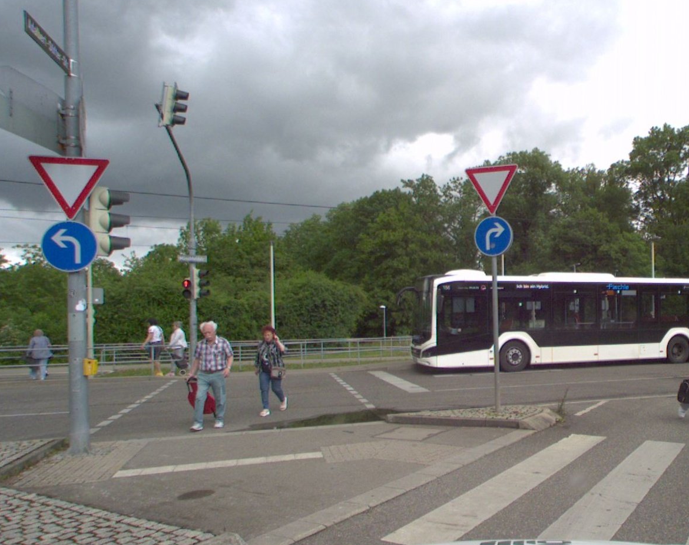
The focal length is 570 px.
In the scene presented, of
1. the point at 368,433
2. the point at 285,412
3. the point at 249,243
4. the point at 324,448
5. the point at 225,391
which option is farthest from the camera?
the point at 249,243

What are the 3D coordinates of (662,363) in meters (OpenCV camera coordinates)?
(10.46, 2.91, 16.84)

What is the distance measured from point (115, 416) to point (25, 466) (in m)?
4.17

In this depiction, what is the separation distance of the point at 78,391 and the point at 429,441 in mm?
11333

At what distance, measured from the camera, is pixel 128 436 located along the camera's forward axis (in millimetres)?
9016

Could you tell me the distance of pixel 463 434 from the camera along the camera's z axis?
7.37 metres

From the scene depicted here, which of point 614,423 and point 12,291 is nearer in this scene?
point 614,423

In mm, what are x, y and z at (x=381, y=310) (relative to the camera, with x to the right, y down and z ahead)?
(4050, 3809, 58839)

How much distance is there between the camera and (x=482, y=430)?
7.58 metres

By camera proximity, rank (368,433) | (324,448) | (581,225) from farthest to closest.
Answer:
1. (581,225)
2. (368,433)
3. (324,448)

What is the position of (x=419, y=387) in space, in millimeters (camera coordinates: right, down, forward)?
(1754, 2605, 13102)

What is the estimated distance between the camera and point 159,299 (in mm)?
34918

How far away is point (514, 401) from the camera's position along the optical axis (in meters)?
10.1

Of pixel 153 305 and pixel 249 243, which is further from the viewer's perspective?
pixel 249 243

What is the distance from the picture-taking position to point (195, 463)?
6.84 m

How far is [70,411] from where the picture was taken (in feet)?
40.5

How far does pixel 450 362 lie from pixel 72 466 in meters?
10.6

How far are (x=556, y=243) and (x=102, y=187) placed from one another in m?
41.1

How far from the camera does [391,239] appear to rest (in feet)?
196

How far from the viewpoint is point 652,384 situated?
37.5 feet

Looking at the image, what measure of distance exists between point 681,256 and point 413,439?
63.4 metres

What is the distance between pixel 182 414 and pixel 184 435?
87.6 inches

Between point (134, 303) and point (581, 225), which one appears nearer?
point (134, 303)
